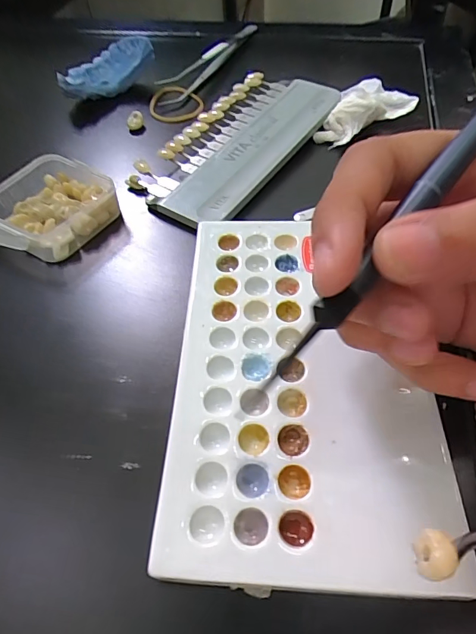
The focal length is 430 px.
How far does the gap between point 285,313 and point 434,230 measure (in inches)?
3.40

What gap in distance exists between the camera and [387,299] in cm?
11.0

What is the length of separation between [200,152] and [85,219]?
0.273ft

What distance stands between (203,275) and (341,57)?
0.938ft

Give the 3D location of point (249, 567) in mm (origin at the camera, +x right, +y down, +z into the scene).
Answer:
(3, 72, 123)

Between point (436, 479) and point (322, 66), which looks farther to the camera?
point (322, 66)

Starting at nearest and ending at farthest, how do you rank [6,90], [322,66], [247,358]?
[247,358], [322,66], [6,90]

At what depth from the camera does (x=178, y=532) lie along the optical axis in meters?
0.130

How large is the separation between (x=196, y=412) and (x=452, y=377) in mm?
84

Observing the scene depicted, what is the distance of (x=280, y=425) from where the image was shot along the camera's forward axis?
0.488ft

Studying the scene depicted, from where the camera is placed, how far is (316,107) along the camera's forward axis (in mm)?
272

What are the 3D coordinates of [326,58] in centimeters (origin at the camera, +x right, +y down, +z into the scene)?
(7.7, -22.3, 37.1)

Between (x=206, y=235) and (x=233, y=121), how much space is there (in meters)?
0.109

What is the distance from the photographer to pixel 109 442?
2.434 feet

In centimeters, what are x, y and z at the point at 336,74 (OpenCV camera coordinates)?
(8.7, -21.6, 38.1)

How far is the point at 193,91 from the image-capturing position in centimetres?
31.6

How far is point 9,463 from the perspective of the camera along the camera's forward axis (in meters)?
0.718

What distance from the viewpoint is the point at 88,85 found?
0.973ft

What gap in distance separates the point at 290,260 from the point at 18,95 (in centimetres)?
45.9

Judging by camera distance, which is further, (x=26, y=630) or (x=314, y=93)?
(x=26, y=630)

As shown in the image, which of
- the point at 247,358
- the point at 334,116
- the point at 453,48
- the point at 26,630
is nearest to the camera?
the point at 247,358

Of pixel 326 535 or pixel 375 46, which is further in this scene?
pixel 375 46

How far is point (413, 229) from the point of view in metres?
0.104
